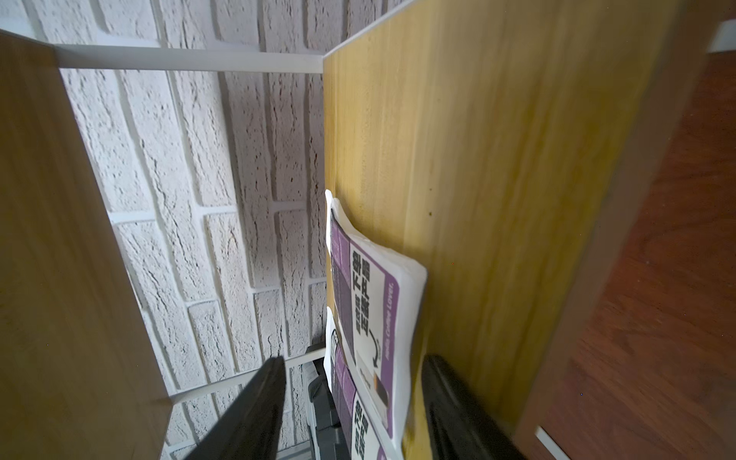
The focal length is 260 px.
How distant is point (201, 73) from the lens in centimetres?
26.7

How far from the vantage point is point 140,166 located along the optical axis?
28.6cm

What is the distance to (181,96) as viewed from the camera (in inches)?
10.65

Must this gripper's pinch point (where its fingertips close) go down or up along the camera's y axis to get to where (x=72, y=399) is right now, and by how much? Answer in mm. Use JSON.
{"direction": "down", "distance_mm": 37}

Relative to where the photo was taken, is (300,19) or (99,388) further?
(300,19)

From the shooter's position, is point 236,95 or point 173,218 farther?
point 173,218

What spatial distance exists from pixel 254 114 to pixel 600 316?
1.191 ft

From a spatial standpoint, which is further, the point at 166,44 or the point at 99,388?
the point at 166,44

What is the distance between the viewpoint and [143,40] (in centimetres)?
24.3

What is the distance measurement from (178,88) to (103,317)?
0.21 m

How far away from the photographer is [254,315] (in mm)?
426

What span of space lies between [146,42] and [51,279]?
0.731 ft

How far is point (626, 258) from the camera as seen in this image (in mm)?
167

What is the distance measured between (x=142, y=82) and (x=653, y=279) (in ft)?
1.44

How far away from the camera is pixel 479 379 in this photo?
0.07m

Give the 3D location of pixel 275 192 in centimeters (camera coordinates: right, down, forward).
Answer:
(-11.0, -4.2, 34.9)

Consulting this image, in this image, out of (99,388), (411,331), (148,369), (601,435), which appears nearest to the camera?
(411,331)

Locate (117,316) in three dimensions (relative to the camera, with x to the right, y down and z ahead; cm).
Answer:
(-17.2, 6.1, 18.5)

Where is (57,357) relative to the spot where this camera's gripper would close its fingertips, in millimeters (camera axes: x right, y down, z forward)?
(-154, 13, 37)

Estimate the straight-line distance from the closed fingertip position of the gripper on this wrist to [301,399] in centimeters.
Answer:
57.2

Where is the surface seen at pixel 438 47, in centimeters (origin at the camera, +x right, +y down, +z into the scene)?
(2.4, -4.8, 7.5)

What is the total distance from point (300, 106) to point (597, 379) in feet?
1.18

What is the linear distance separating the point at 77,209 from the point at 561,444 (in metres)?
0.39

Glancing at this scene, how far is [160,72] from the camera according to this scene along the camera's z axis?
0.843ft

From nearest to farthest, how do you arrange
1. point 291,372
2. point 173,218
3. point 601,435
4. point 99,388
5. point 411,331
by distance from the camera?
point 411,331 → point 99,388 → point 601,435 → point 173,218 → point 291,372

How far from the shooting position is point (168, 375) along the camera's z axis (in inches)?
16.53

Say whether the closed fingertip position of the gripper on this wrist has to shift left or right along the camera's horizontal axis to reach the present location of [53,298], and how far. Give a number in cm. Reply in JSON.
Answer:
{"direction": "left", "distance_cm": 15.8}
